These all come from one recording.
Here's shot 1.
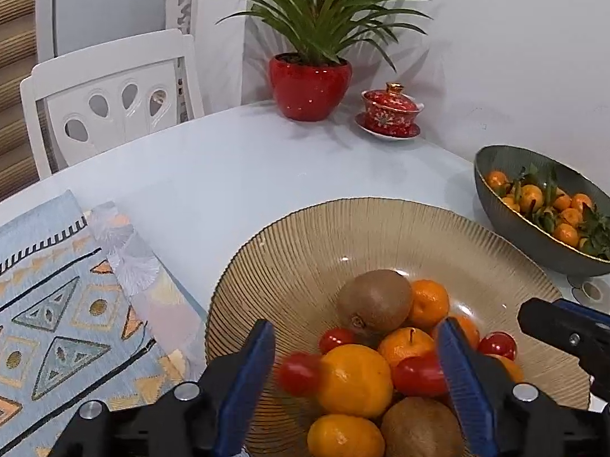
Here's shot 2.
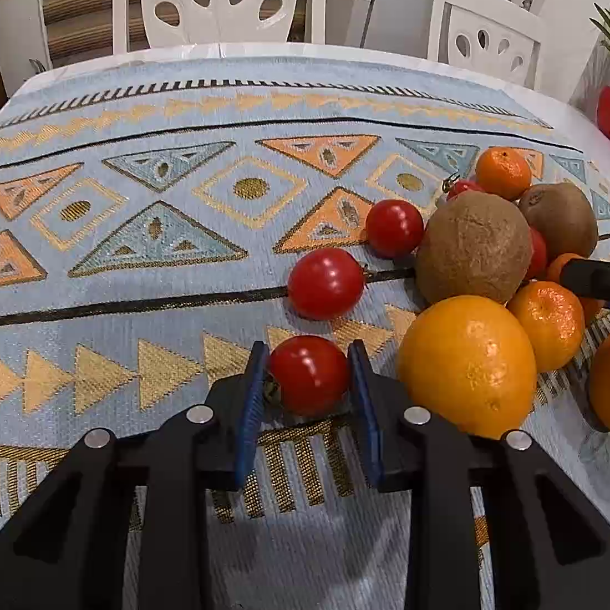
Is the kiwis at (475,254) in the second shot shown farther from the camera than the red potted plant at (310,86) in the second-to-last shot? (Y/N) N
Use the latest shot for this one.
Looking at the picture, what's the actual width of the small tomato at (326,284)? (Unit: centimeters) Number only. 3
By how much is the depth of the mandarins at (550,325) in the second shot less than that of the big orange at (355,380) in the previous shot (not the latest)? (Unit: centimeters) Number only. 8
